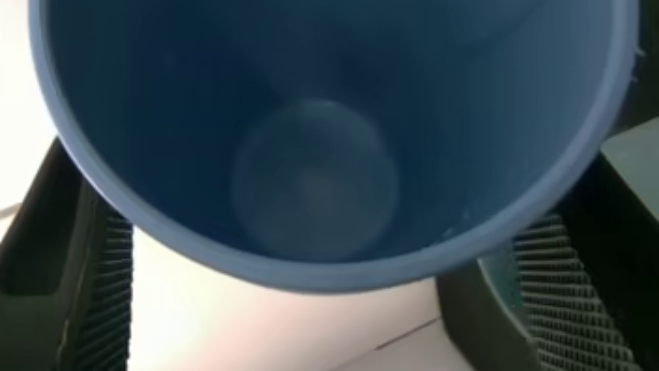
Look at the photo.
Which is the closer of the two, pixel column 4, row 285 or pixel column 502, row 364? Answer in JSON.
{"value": "pixel column 4, row 285"}
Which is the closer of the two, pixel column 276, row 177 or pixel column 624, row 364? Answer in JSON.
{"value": "pixel column 624, row 364"}
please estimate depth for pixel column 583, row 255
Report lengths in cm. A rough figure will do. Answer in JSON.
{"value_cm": 9}
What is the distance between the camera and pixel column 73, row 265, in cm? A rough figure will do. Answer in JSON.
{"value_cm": 8}
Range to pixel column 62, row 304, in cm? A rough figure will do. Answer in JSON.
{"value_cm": 8}
